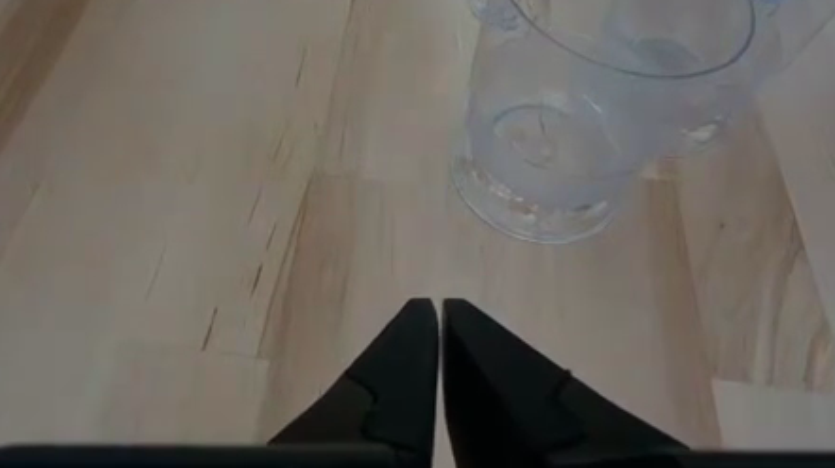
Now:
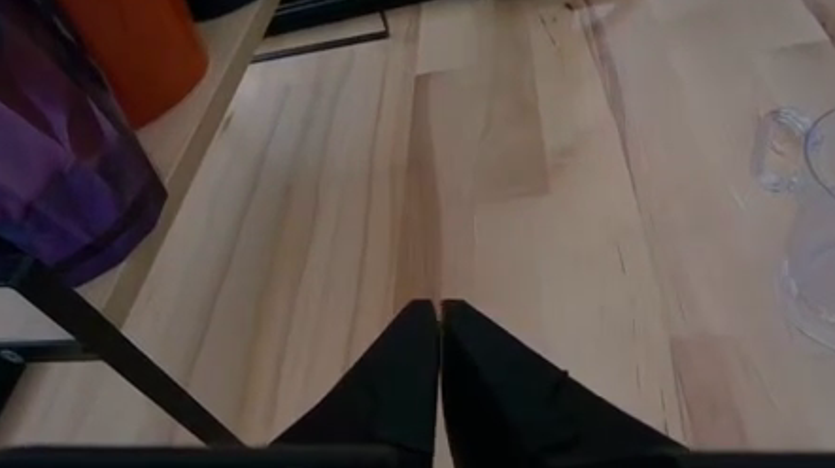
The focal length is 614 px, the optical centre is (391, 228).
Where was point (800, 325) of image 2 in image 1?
[462, 187]
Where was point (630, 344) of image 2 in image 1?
[263, 167]
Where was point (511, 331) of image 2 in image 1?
[125, 122]
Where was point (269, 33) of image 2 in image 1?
out of view
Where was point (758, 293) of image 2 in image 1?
[434, 144]
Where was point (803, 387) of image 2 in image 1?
[435, 254]
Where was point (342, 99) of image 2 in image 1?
out of view
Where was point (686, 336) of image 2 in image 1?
[333, 173]
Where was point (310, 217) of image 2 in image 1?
out of view
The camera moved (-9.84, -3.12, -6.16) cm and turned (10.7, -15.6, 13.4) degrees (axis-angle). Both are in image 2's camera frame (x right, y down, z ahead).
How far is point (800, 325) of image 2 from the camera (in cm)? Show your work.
Match in image 1: (462, 187)
Lens distortion: small
Corrected for the turn = (462, 187) rotated by (-10.7, 15.6, -13.4) degrees = (642, 266)
Disparity in x = 642 − 800 = -158 px
Pixels from centre = 642 − 391 = 251 px
Depth = (focal length × move right − pixels from centre × move ahead) ÷ disparity = (614 × (-9.84) − 251 × (-6.16)) ÷ (-158) = (-6041.76 − (-1546.16)) ÷ (-158) = -4495.6 ÷ (-158) = 28.5 cm
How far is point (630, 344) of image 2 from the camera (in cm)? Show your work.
Match in image 1: (263, 167)
Lens distortion: small
Corrected for the turn = (263, 167) rotated by (-10.7, 15.6, -13.4) degrees = (434, 293)
Disparity in x = 434 − 630 = -196 px
Pixels from centre = 434 − 391 = 43 px
Depth = (focal length × move right − pixels from centre × move ahead) ÷ disparity = (614 × (-9.84) − 43 × (-6.16)) ÷ (-196) = (-6041.76 − (-264.88)) ÷ (-196) = -5776.88 ÷ (-196) = 29.5 cm
